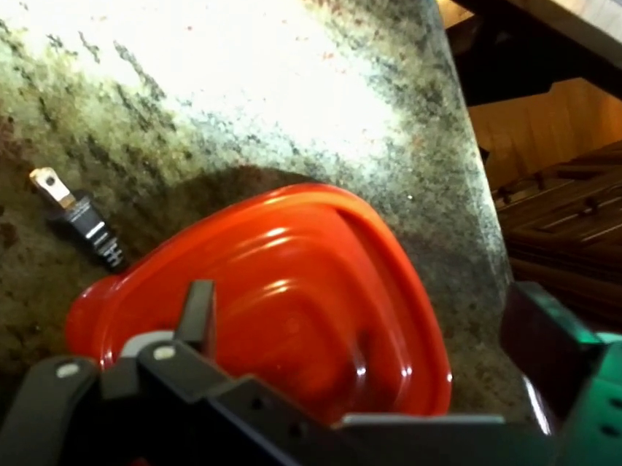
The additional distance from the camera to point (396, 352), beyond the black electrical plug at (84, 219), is 0.06 meters.
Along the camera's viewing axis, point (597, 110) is 1.29 meters out.
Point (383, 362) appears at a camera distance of 0.27 meters.
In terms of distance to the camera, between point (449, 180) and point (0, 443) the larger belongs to point (449, 180).
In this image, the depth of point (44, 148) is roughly 0.22 meters.
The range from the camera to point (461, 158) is 0.27 meters.
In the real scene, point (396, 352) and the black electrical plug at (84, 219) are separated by 0.16 meters, point to point.
